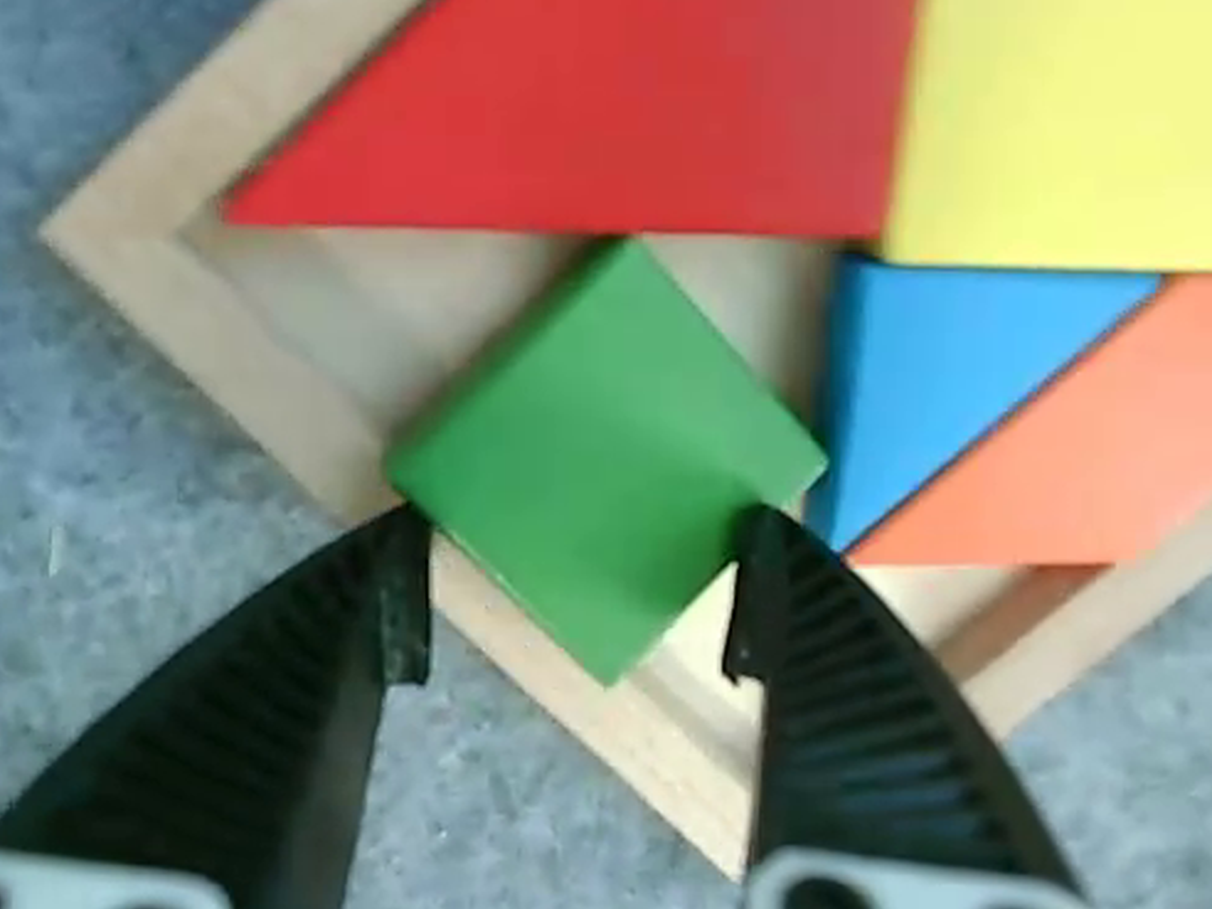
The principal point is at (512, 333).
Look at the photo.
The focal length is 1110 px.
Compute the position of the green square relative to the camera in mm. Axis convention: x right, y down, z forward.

(8, 14, 118)

